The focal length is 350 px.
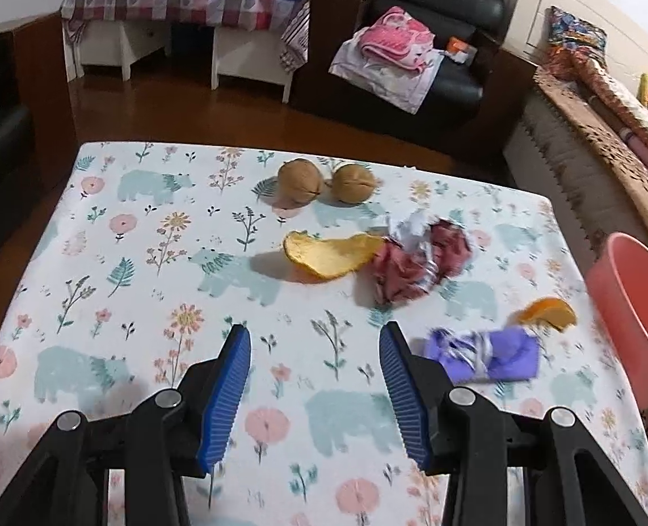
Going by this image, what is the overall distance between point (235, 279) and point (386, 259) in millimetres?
104

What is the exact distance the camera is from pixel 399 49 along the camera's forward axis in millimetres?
1071

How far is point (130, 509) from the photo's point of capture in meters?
0.044

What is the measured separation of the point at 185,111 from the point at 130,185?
124.6 cm

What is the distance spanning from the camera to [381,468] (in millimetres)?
167

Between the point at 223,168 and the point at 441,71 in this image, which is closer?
the point at 223,168

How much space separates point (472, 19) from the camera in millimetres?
1307

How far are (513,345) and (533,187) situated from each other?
3.565ft

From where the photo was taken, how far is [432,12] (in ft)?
4.314

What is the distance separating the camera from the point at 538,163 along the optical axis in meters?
1.036

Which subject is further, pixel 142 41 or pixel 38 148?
pixel 142 41

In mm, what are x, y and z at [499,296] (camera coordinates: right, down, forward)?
(147, 30, 268)

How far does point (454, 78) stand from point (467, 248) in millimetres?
1226

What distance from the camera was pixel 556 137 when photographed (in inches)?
36.44

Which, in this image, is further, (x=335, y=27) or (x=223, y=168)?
(x=335, y=27)

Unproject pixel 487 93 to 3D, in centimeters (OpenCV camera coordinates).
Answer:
(63.9, -64.9, 113.9)

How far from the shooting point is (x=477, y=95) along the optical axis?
3.792 ft

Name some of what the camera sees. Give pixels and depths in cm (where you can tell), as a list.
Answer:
- floor (185, 109): 129.5 cm
- black leather armchair (411, 25): 120.4 cm
- bed (627, 126)
- low white side table (185, 12): 110.3 cm
- bench (150, 290): 20.8 cm
